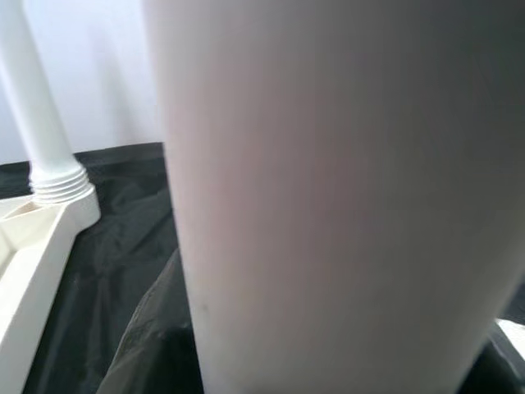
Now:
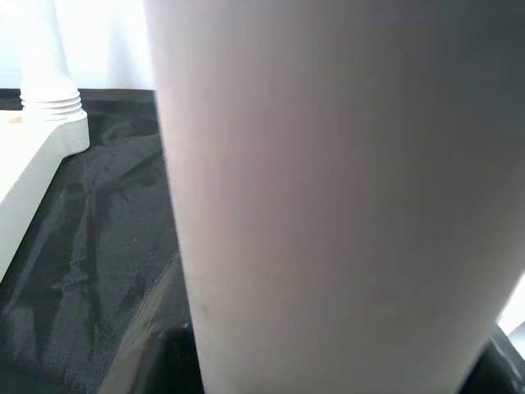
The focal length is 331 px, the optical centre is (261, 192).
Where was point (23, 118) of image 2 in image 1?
[34, 203]
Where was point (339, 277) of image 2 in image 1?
out of view
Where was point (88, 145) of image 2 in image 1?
[99, 216]
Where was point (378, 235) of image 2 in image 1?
out of view
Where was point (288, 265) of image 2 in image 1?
out of view
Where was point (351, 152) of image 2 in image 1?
out of view
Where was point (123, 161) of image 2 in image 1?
[133, 230]
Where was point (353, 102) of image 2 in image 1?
out of view
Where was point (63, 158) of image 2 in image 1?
[76, 236]
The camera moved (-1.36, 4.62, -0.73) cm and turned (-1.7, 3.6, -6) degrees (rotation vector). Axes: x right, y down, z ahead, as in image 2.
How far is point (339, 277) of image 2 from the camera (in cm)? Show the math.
In image 1: out of view, so can't triangulate
Depth ≈ 4.8 cm
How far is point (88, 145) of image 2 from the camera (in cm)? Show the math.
In image 1: (99, 216)
Lens distortion: small
Without the rotation = (99, 216) rotated by (1.7, -3.6, 6) degrees = (71, 188)
Parallax in y = 188 - 145 = 43 px
Pixels from centre = 188 - 192 = -4 px
Depth = (focal length · move down - pixels from centre · move ahead) / parallax = (331 · 4.62 - (-4) · (-0.73)) / 43 = (1529.22 - 2.92) / 43 = 1526.3 / 43 = 35.5 cm
